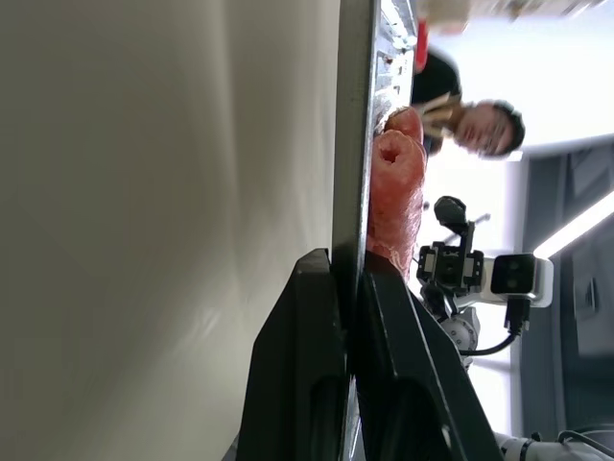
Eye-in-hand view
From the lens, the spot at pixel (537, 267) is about 37 cm away.
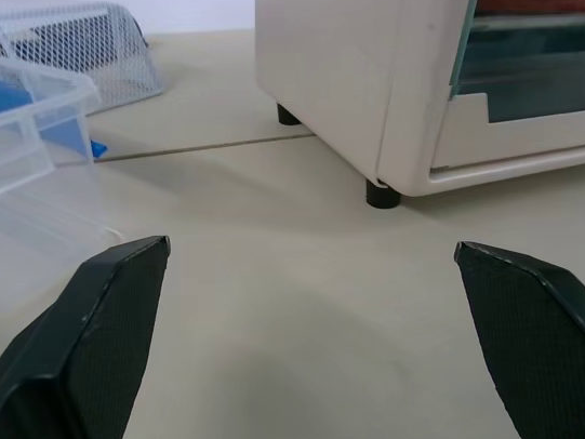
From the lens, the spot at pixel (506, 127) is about 20 cm away.
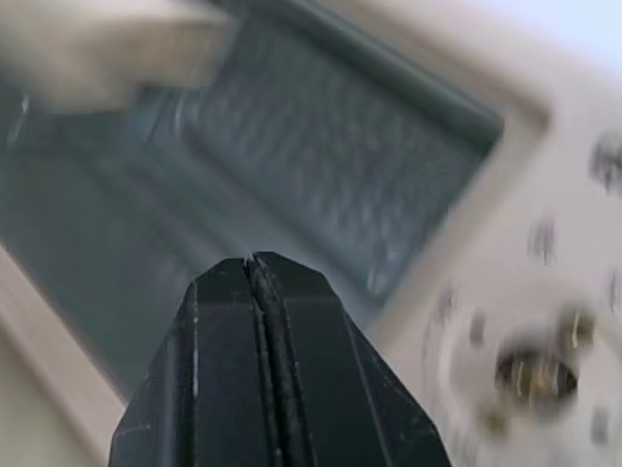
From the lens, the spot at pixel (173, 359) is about 7 cm away.
